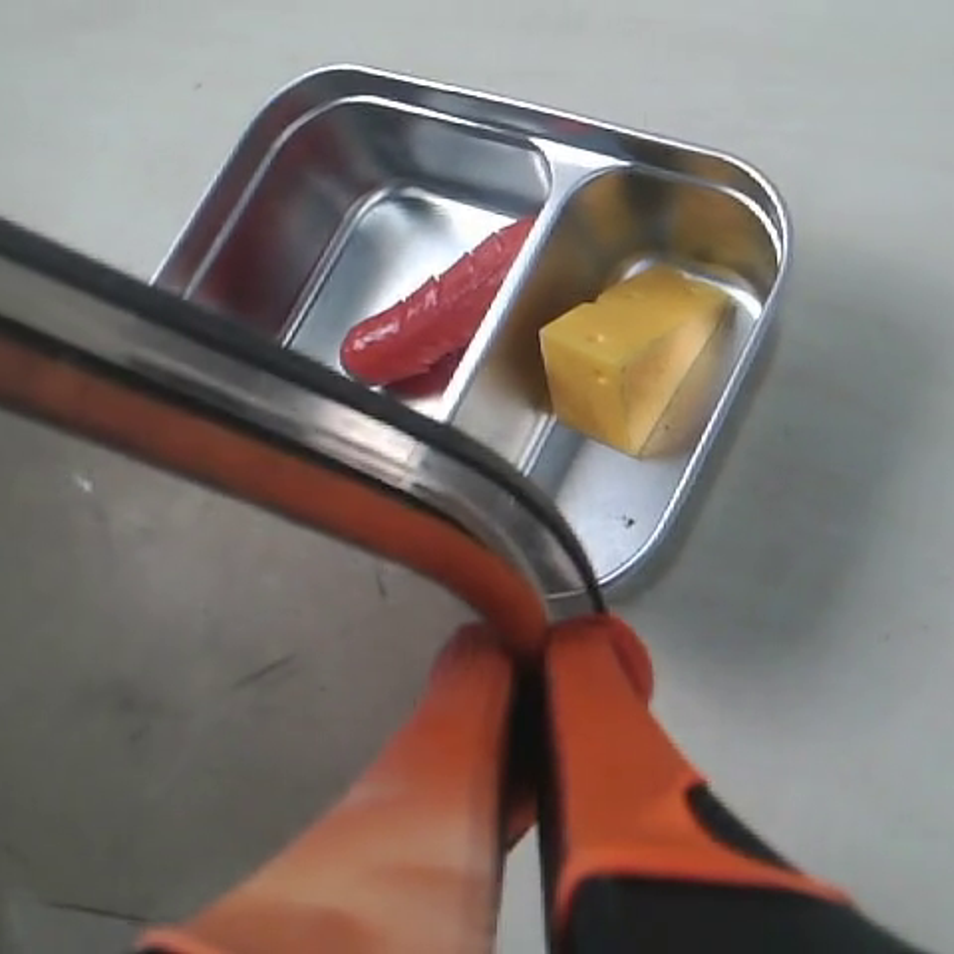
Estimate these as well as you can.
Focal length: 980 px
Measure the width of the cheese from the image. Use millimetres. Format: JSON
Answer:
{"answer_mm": 46}
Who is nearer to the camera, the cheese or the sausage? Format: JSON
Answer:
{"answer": "cheese"}
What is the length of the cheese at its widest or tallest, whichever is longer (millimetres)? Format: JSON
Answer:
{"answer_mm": 69}
